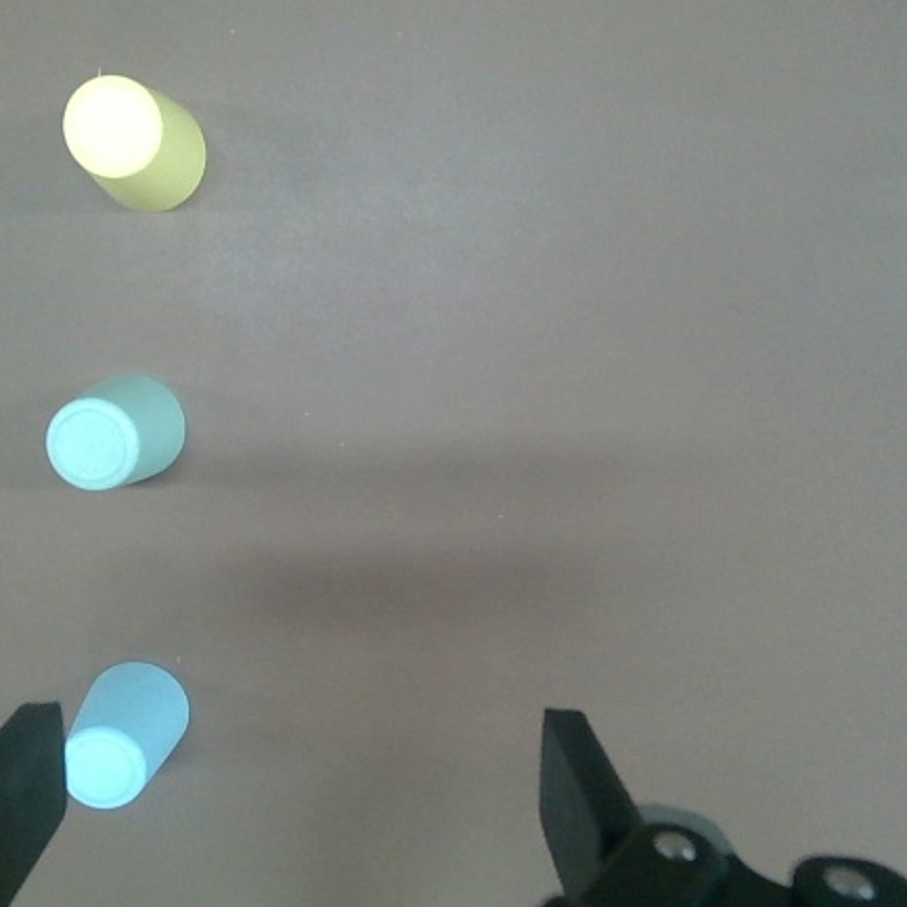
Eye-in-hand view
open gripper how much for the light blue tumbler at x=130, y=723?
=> 64 millimetres
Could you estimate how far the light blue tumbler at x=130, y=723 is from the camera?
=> 522 millimetres
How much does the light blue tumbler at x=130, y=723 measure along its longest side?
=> 101 millimetres
